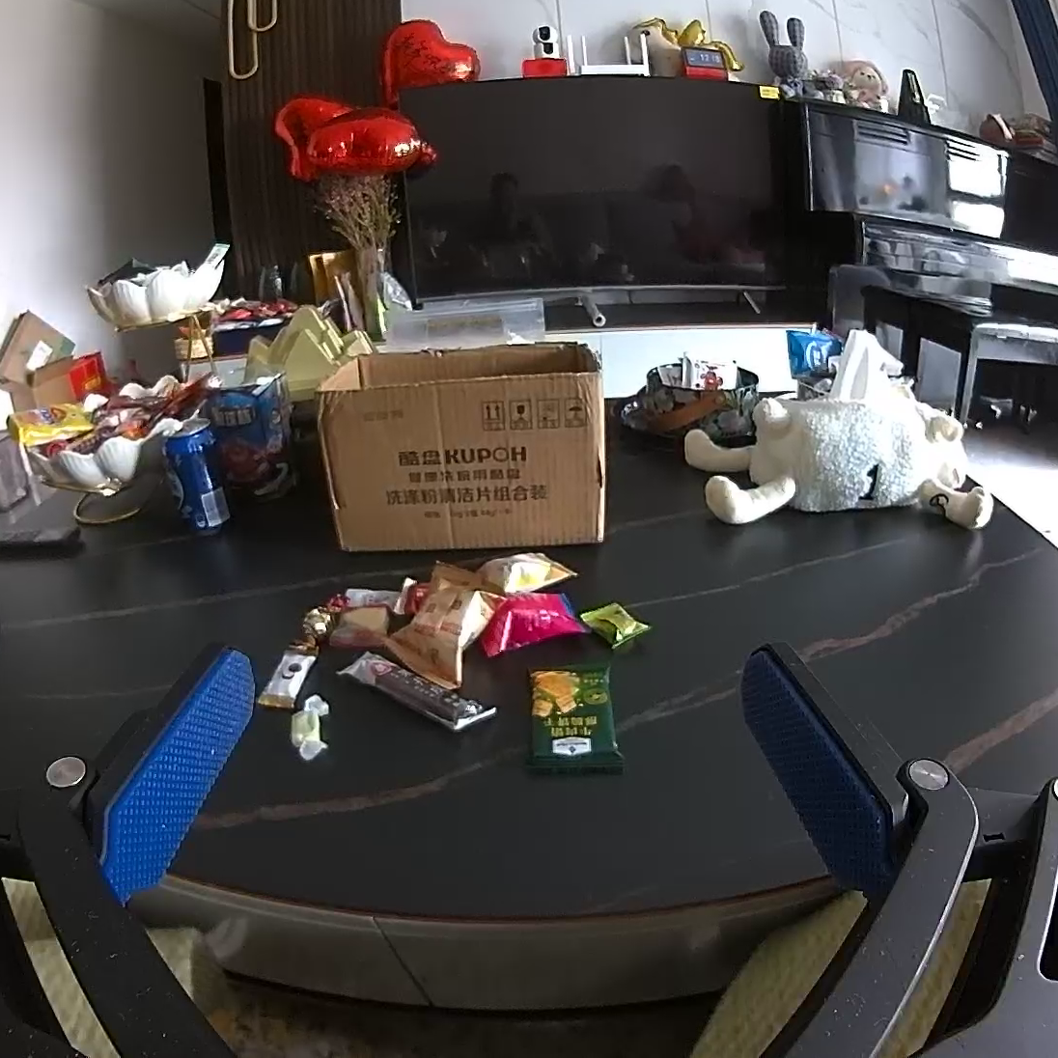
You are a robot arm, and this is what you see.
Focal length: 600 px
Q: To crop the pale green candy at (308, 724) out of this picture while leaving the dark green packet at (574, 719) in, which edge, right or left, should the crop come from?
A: left
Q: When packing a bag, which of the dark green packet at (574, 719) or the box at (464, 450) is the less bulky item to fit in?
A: the dark green packet
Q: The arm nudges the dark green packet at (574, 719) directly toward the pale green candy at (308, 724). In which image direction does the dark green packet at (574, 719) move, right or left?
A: left
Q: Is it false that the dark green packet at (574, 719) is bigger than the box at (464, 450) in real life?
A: yes
